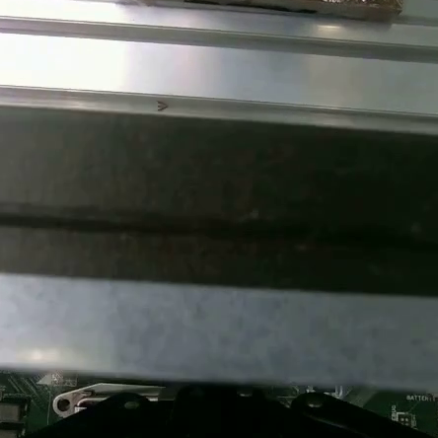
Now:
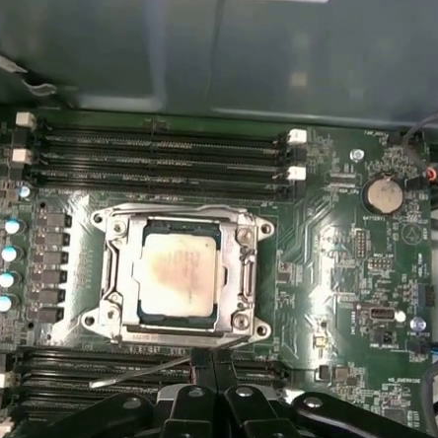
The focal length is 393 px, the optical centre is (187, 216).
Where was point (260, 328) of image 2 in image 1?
out of view
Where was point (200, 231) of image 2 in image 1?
hidden
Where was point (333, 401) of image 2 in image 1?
on the gripper
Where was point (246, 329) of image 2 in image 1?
out of view
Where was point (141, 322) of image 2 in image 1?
out of view
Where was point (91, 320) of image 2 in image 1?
out of view
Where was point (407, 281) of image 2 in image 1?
out of view
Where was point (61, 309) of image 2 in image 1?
out of view
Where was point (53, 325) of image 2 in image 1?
out of view
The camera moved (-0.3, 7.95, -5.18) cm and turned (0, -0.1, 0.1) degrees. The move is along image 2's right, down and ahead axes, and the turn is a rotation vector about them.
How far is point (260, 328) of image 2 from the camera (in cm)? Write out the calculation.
Match in image 1: out of view, so can't triangulate
Depth by eye: about 21.5 cm
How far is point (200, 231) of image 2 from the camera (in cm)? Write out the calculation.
Match in image 1: hidden, so can't triangulate
Depth by eye: about 21.6 cm
